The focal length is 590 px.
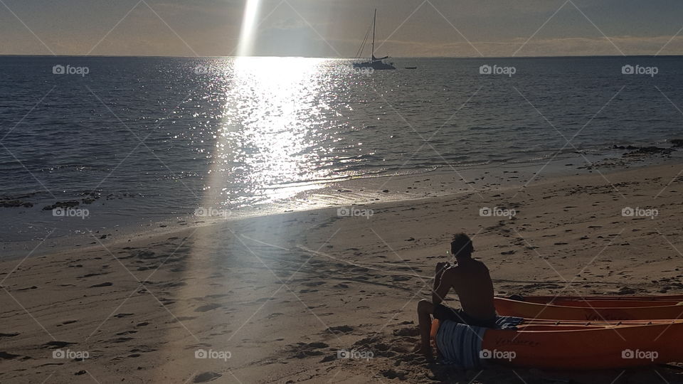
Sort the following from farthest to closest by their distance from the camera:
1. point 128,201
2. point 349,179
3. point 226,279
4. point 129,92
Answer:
point 129,92
point 349,179
point 128,201
point 226,279

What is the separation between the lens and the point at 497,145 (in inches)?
1000

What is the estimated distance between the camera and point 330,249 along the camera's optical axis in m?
10.4

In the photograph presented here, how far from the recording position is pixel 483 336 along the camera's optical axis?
552 cm

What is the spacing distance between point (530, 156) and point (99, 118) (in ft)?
97.3

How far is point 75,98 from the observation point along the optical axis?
5794cm

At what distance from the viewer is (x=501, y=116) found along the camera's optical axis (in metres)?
37.9

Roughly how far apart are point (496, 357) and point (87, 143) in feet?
87.6

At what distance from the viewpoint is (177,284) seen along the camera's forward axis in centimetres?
864

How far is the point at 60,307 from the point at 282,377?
3.87 m

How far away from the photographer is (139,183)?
1809cm

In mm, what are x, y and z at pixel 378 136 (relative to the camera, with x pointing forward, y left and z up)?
(29422, -1826, 2784)

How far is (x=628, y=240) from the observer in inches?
382

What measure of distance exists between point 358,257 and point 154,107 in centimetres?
4428

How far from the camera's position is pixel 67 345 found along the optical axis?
21.8 feet

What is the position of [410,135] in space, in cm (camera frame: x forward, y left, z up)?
(2962, -345, 284)

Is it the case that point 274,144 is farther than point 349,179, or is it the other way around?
point 274,144

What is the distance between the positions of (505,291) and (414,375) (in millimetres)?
2845

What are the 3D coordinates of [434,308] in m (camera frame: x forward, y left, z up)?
(5.93, -0.93, -1.17)

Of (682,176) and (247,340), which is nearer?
(247,340)

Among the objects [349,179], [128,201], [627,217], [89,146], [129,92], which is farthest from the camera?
[129,92]

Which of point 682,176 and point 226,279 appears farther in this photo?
point 682,176

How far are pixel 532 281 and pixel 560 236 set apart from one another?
2.56 m
